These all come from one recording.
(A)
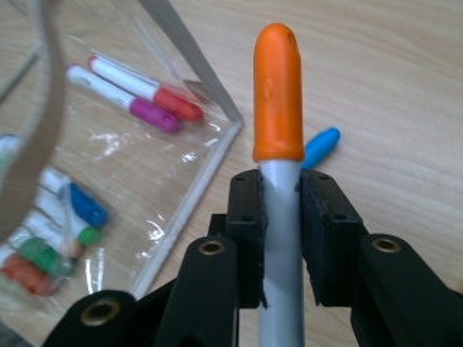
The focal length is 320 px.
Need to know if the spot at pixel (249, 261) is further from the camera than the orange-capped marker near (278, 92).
nope
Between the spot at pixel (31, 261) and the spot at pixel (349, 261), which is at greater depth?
Looks like the spot at pixel (31, 261).
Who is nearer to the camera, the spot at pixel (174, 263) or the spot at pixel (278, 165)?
The spot at pixel (278, 165) is closer.
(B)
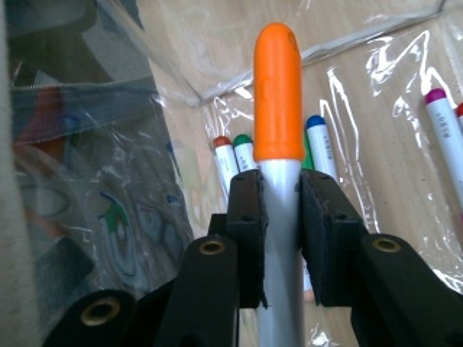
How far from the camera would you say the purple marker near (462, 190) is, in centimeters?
I'd say 19.9 cm.
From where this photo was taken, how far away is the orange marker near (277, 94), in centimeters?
Approximately 10.7 cm.
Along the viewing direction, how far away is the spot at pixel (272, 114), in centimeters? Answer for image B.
Close to 10.7 cm.
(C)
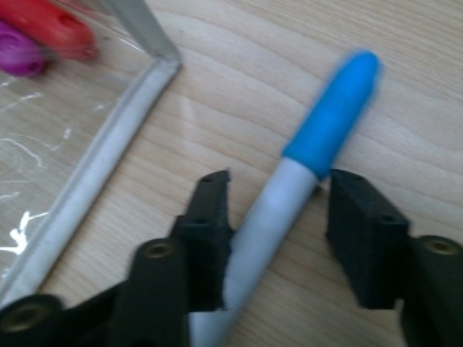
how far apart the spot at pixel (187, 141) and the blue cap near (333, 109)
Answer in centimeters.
Around 5.5 cm.
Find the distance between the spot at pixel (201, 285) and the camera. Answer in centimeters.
7.1 cm or so.
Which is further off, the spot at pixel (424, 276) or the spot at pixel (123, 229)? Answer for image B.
I think the spot at pixel (123, 229).
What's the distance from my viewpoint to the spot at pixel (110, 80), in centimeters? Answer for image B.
About 31.1 cm from the camera.
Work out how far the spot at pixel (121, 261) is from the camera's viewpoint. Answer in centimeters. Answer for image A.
Roughly 24.9 cm.
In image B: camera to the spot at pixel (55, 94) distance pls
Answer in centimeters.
The spot at pixel (55, 94) sits about 29.7 cm away.
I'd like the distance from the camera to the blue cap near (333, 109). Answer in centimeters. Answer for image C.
Around 10.5 cm.
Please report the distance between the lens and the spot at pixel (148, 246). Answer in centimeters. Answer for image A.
The spot at pixel (148, 246) sits about 24.8 cm away.
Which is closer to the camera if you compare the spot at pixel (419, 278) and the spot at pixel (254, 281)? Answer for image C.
The spot at pixel (419, 278) is in front.
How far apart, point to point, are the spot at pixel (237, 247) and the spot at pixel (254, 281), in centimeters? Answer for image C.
Approximately 1.3 cm.
